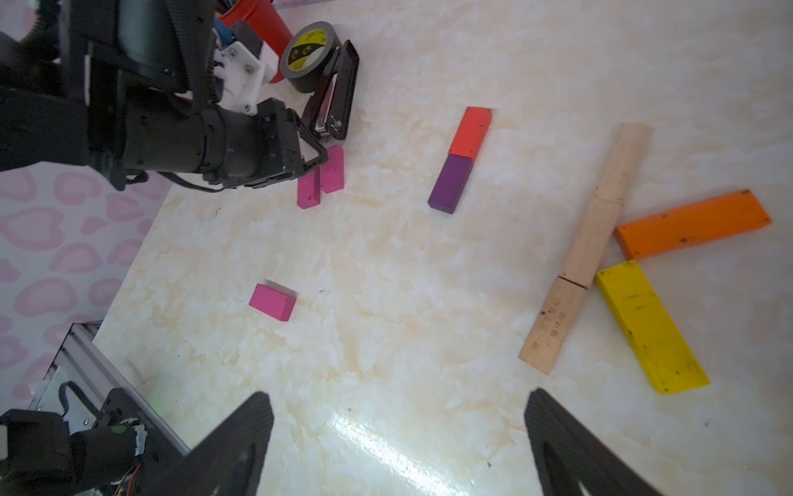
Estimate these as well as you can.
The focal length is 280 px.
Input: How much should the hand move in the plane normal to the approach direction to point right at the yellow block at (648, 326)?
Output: 19.5 cm to the right and 5.7 cm down
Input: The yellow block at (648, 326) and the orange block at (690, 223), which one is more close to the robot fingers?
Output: yellow block
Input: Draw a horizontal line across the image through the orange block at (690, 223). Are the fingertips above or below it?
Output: below
